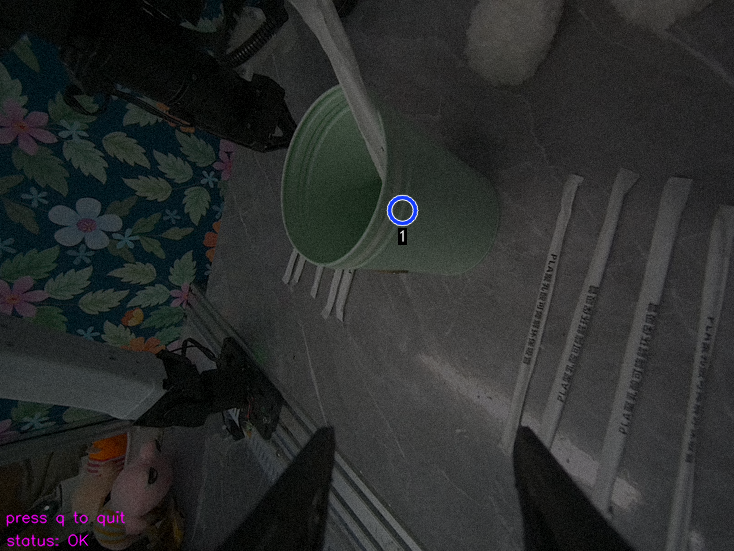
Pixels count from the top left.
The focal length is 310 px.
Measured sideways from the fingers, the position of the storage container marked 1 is 0.8 cm left.
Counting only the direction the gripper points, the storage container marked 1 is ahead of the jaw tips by 11.2 cm.
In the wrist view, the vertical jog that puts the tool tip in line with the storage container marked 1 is 3.6 cm up.
